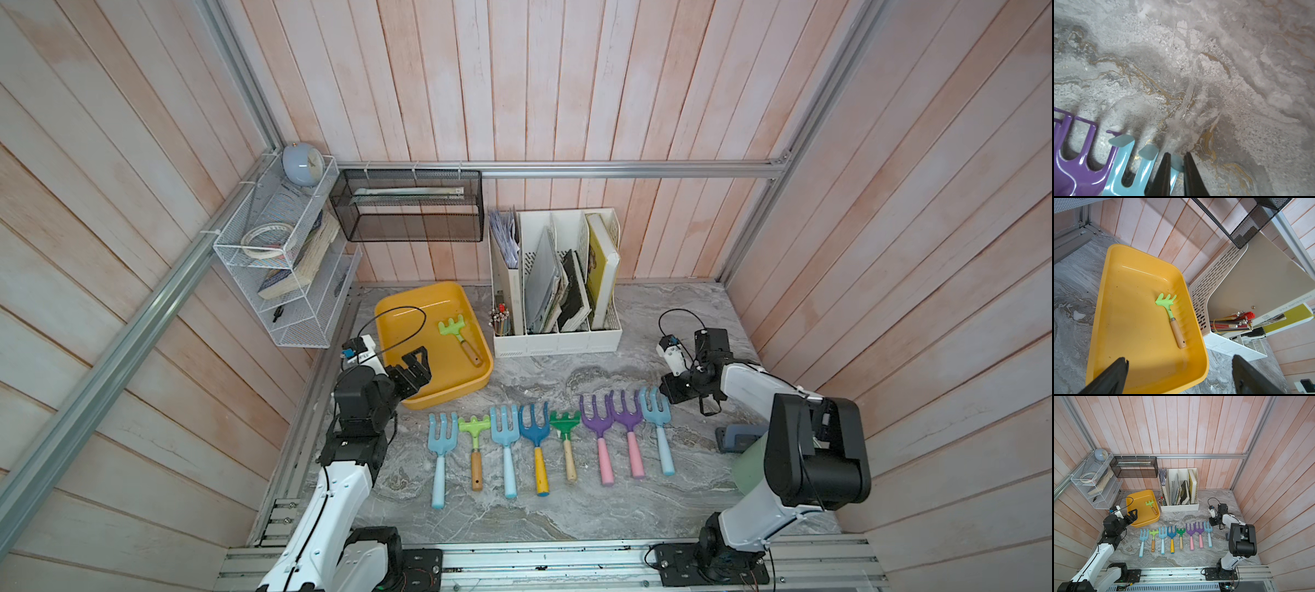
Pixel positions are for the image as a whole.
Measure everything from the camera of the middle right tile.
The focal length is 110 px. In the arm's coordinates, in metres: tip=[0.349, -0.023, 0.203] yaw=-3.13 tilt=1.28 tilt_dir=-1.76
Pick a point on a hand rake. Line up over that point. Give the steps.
Hand rake: pixel (1170, 315)
Spot straight below the gripper: (1124, 386)
Gap right in the picture ~ 0.084 m
Gap up in the picture ~ 0.177 m
Picture right, in the arm's axes = (cos(yaw), sin(yaw)) = (cos(-3.13), sin(-3.13)) = (-1.000, -0.012)
Picture up, in the arm's axes = (-sin(yaw), cos(yaw)) = (0.012, -1.000)
Move = gap right * picture right + gap up * picture up = 0.084 * (-1.000, -0.012) + 0.177 * (0.012, -1.000) = (-0.082, -0.178) m
New position = tip + move = (0.349, -0.023) + (-0.082, -0.178) = (0.267, -0.201) m
Length of the move = sqrt((-0.082)**2 + (-0.178)**2) = 0.196 m
Lined up before the move (within 0.02 m)? 0.196 >= 0.02, so no
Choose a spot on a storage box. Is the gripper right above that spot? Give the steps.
Storage box: pixel (1135, 316)
Spot straight below the gripper: (1124, 386)
Gap right in the picture ~ -0.018 m, ignoring height (the point only appears right of the landing spot because of the viewpoint)
Gap up in the picture ~ 0.140 m
Picture right, in the arm's axes = (cos(yaw), sin(yaw)) = (cos(-3.13), sin(-3.13)) = (-1.000, -0.012)
Picture up, in the arm's axes = (-sin(yaw), cos(yaw)) = (0.012, -1.000)
Move = gap right * picture right + gap up * picture up = -0.018 * (-1.000, -0.012) + 0.140 * (0.012, -1.000) = (0.020, -0.140) m
New position = tip + move = (0.349, -0.023) + (0.020, -0.140) = (0.369, -0.163) m
Length of the move = sqrt(0.020**2 + (-0.140)**2) = 0.141 m
Lined up (within 0.02 m)? 0.141 >= 0.02, so no
